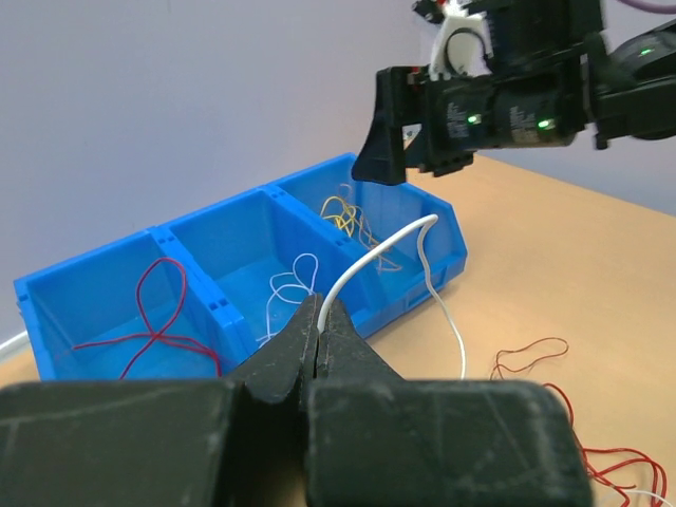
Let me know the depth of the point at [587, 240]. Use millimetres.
Close to 632 millimetres.

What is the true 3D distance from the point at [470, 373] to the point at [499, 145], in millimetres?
About 250 millimetres, straight-line.

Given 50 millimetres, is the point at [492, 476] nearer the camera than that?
yes

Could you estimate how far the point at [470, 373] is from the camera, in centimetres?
45.6 centimetres from the camera.

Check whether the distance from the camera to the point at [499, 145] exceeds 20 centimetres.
yes

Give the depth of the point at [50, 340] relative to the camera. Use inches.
It's roughly 15.3 inches from the lens.

